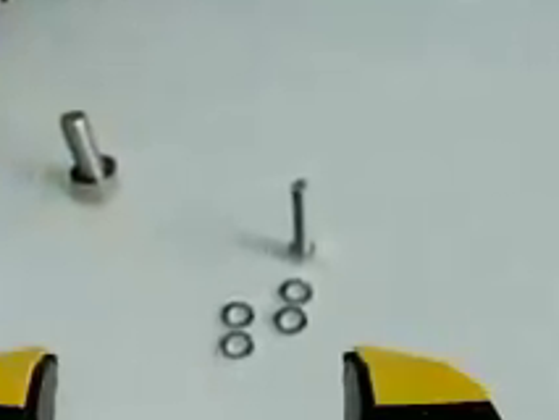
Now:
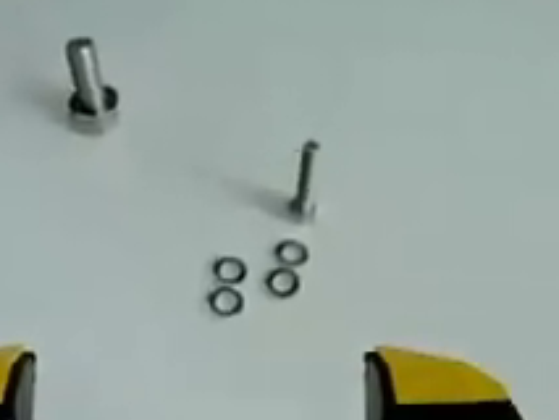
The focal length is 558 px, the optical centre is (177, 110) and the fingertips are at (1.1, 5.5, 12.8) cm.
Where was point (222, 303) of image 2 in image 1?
[233, 347]
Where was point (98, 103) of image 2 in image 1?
[97, 172]
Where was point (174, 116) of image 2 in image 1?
[171, 174]
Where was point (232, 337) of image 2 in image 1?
[244, 380]
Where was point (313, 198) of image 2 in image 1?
[311, 236]
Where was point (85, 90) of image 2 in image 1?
[83, 161]
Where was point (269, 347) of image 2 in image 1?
[280, 387]
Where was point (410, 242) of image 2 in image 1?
[411, 265]
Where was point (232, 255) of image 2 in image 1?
[238, 300]
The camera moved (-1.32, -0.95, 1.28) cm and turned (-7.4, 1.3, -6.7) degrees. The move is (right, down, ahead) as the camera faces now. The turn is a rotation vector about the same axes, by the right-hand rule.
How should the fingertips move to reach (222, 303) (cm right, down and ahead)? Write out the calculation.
Match in image 1: (233, 347)
Lens distortion: too large to triangulate
Estimated depth ≈ 27.9 cm
Right of the camera ≈ 2.3 cm
Down from the camera ≈ 10.2 cm
From the fingertips = (right, down, depth) - fingertips = (2.3, 10.2, 27.9) - (1.1, 5.5, 12.8) = (1.2, 4.7, 15.1) cm
Between the fingers? no
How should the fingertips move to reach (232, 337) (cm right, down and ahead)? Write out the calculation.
Match in image 1: (244, 380)
Lens distortion: too large to triangulate
Estimated depth ≈ 26.4 cm
Right of the camera ≈ 2.7 cm
Down from the camera ≈ 11.5 cm
From the fingertips = (right, down, depth) - fingertips = (2.7, 11.5, 26.4) - (1.1, 5.5, 12.8) = (1.6, 6.0, 13.6) cm
Between the fingers? no
